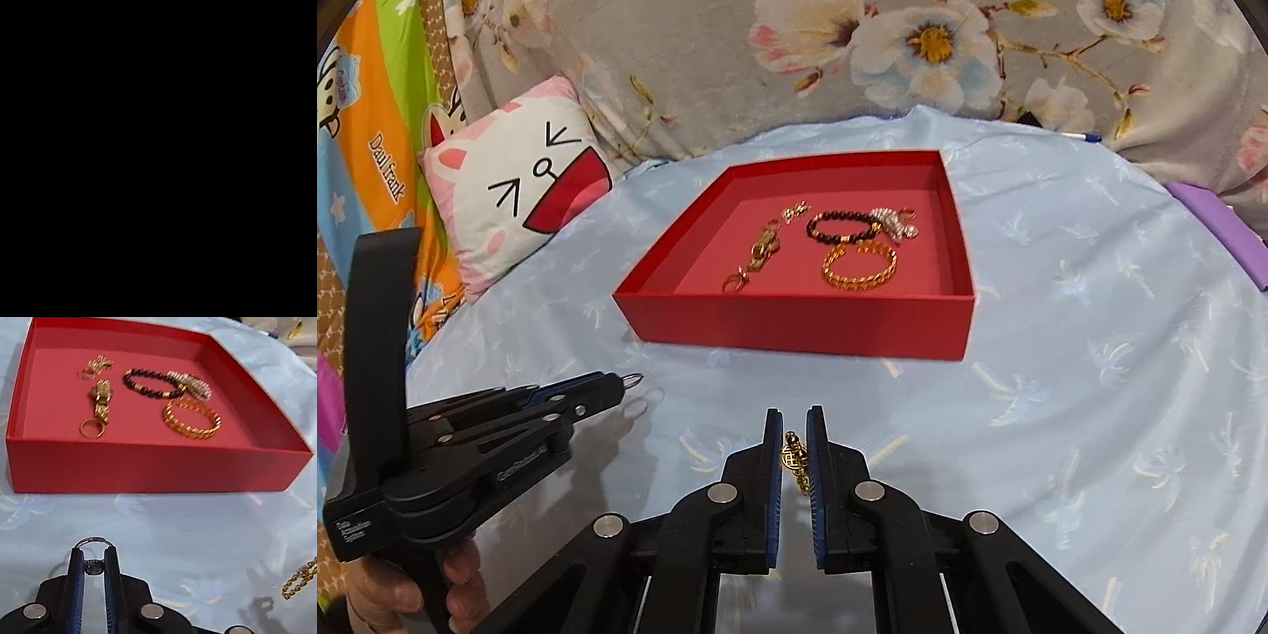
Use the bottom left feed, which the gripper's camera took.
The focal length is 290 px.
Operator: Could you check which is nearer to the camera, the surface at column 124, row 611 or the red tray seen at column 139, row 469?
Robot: the surface at column 124, row 611
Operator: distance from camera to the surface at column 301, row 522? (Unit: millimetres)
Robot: 239 mm
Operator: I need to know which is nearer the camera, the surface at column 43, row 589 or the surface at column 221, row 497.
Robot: the surface at column 43, row 589
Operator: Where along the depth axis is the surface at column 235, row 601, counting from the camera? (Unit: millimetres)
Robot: 169 mm
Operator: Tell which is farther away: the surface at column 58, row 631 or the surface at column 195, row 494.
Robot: the surface at column 195, row 494
